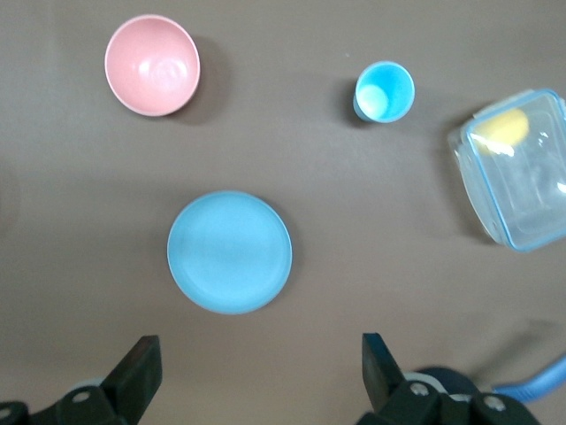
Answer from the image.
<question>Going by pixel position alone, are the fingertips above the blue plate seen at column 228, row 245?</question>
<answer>no</answer>
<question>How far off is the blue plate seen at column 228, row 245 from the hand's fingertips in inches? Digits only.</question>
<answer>16.1</answer>
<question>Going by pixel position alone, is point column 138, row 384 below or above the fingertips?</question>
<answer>below</answer>
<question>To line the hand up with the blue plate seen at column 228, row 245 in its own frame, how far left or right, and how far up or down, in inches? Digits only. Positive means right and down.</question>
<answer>[-3.1, 1.5]</answer>
